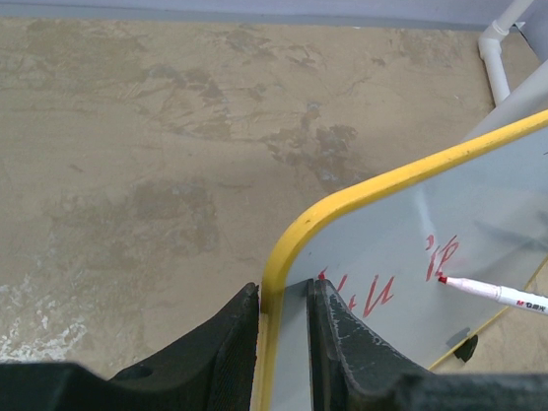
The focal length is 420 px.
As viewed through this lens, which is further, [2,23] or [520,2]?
[520,2]

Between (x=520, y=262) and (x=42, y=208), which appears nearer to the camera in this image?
(x=520, y=262)

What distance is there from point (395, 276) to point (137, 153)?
0.302 meters

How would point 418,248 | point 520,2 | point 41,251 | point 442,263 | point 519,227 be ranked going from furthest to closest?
point 520,2, point 41,251, point 519,227, point 442,263, point 418,248

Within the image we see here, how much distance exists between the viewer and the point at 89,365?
0.322 meters

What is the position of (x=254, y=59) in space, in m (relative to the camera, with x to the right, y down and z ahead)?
(-0.022, -0.179, 0.530)

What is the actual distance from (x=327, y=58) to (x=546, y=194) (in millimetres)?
383

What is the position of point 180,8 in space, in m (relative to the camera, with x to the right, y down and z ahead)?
(-0.113, -0.243, 0.541)

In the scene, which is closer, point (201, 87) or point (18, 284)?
point (18, 284)

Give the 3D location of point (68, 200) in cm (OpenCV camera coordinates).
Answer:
(-17.4, -0.4, 37.6)

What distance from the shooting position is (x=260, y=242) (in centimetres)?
41.0

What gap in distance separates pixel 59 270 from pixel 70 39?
0.252m

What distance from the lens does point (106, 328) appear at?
13.27 inches

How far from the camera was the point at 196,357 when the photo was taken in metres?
0.080

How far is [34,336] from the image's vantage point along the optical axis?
32.1 centimetres

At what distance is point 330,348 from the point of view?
0.085m

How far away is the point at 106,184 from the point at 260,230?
0.144 m

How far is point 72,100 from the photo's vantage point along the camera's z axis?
425mm

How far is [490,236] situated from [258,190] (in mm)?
245

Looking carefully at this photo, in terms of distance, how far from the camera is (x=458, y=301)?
0.942 ft

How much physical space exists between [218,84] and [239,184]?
133 millimetres

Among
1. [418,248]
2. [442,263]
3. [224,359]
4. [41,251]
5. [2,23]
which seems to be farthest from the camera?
[2,23]

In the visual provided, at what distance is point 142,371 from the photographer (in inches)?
2.85
